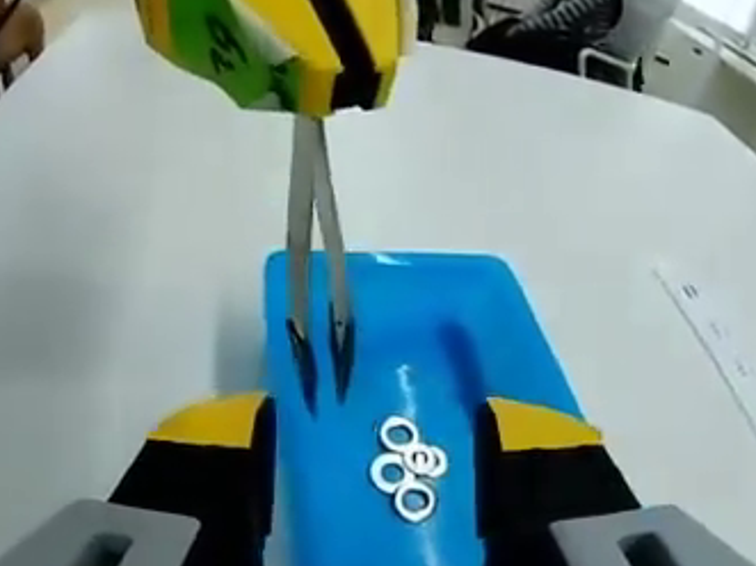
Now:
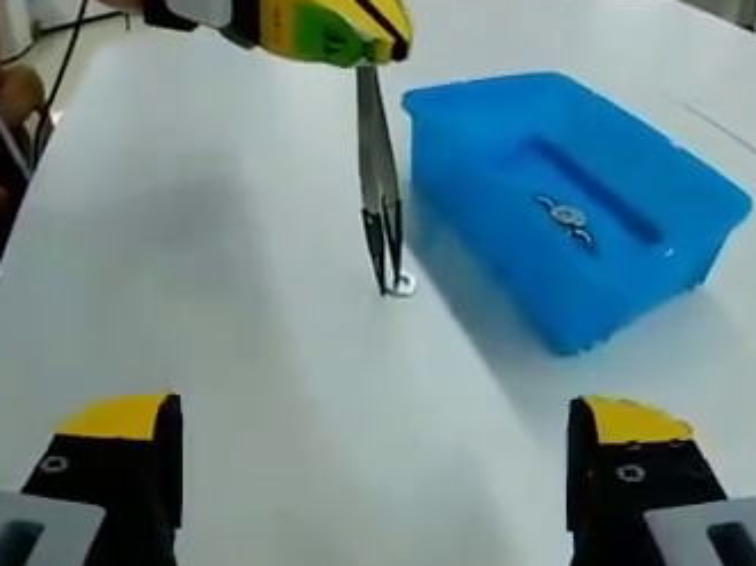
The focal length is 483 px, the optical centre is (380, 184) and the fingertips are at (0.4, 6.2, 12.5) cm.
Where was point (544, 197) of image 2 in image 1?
[406, 424]
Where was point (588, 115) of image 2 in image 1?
[508, 316]
